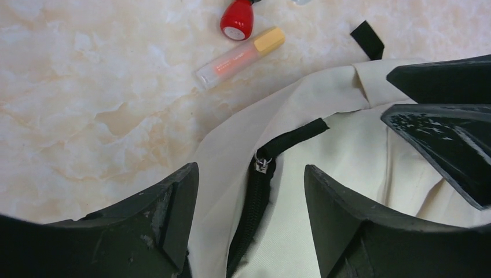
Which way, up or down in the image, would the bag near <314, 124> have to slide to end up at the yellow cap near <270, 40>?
Up.
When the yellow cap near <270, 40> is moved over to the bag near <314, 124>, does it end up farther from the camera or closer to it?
Closer.
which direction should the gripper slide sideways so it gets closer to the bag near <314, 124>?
Right.
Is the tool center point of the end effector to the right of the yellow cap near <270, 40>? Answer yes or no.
No.
